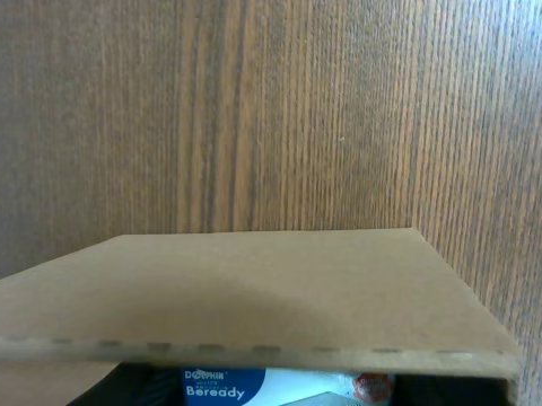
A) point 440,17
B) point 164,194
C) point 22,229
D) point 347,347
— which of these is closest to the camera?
point 347,347

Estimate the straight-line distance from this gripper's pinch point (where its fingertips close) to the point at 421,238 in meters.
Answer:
0.070

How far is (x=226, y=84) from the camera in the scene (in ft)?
0.525

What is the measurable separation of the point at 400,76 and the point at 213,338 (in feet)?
0.402

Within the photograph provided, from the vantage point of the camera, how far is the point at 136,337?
73 millimetres

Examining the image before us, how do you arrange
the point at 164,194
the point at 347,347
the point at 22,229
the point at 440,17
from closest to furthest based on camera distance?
the point at 347,347 → the point at 440,17 → the point at 164,194 → the point at 22,229

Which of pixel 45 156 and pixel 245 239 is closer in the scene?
pixel 245 239

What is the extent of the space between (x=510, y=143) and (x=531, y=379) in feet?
0.330

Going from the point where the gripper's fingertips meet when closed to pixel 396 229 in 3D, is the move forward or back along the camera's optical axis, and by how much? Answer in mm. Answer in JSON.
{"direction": "forward", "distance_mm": 56}

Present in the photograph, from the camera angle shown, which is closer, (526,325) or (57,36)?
(526,325)

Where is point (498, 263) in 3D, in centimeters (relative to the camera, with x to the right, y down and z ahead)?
(9.4, 2.5, 14.5)

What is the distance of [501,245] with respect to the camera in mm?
144

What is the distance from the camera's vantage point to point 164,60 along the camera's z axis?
0.540 ft

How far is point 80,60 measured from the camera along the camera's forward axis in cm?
17.4

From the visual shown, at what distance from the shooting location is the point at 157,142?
171mm

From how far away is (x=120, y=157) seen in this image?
0.579 ft

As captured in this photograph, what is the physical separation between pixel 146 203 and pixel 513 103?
163 millimetres

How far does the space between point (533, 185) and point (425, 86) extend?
0.058 m

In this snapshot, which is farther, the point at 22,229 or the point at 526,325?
the point at 22,229

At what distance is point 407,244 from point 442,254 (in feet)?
0.100

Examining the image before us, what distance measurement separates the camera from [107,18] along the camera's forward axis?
168 millimetres

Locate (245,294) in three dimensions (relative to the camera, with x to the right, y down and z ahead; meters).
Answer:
(-0.006, 0.023, 0.093)

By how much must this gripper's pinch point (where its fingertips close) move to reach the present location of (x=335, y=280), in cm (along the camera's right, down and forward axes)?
(1.3, -1.3, 0.5)

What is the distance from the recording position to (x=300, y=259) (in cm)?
12.1

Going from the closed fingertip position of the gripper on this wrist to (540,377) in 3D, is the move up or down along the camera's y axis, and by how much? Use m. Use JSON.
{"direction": "down", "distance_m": 0.040}

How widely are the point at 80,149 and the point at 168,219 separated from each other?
0.055 metres

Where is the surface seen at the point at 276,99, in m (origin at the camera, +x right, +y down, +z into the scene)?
(0.002, -0.044, 0.156)
